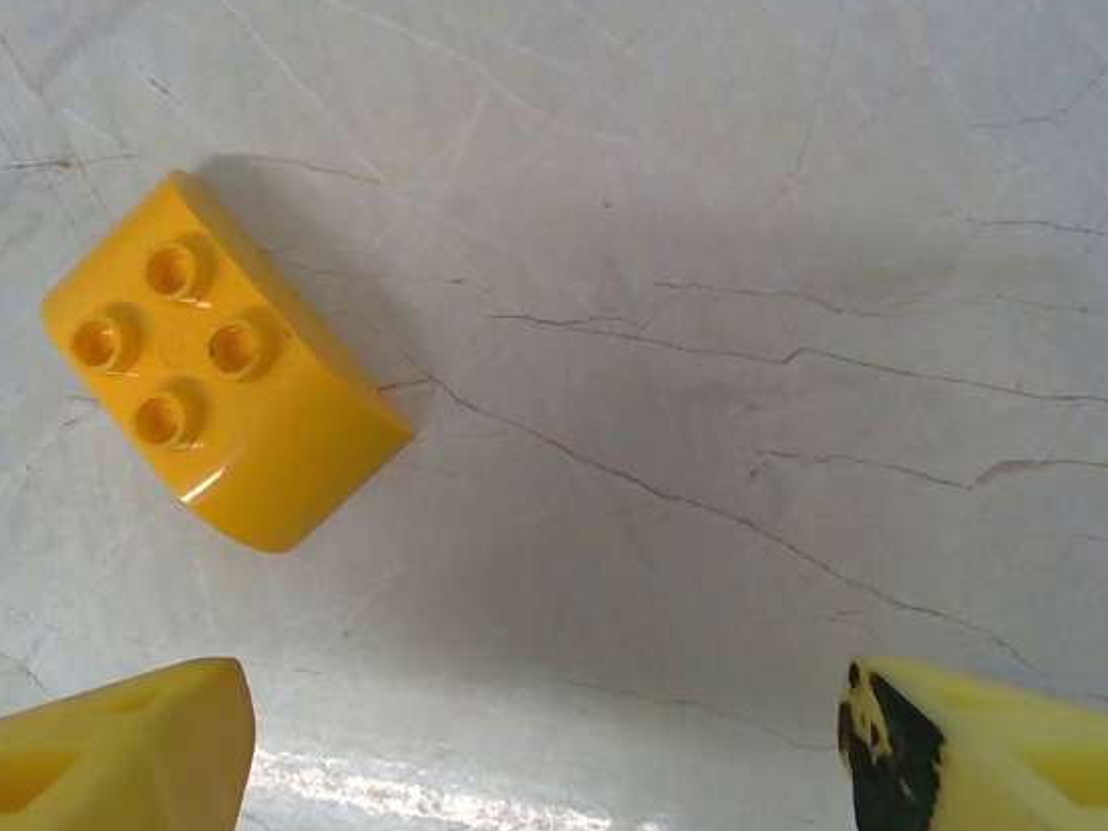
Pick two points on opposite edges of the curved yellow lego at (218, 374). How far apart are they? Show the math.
Real size: about 5.9 cm
Opposite edges: (103, 240), (334, 508)
Size in pixels = sqrt((334 - 103)^2 + (508 - 240)^2) = 354 px
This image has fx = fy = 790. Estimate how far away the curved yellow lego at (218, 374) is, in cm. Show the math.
Depth = focal length * real size / size in pixels = 790 * 5.9 / 354 = 13.2 cm
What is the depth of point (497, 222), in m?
0.136
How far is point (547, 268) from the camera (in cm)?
13.5
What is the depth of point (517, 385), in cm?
13.5
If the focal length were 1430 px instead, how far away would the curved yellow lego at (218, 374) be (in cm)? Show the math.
Depth = focal length * real size / size in pixels = 1430 * 5.9 / 354 = 23.8 cm
